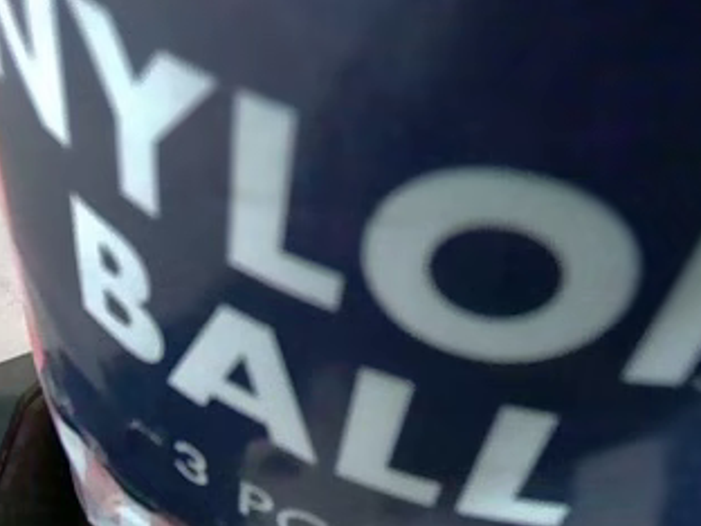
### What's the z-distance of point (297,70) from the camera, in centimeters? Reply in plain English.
In this image, the depth of point (297,70) is roughly 4.0 cm.

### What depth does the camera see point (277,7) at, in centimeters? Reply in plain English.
The camera sees point (277,7) at a depth of 3.9 cm.

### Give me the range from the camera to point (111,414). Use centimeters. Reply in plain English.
The camera is separated from point (111,414) by 5.7 cm.

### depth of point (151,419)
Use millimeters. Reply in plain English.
In camera coordinates, point (151,419) has a depth of 55 mm.

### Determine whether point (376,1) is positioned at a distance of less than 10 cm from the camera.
yes

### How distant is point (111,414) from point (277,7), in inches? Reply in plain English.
The distance from point (277,7) to point (111,414) is 1.2 in.

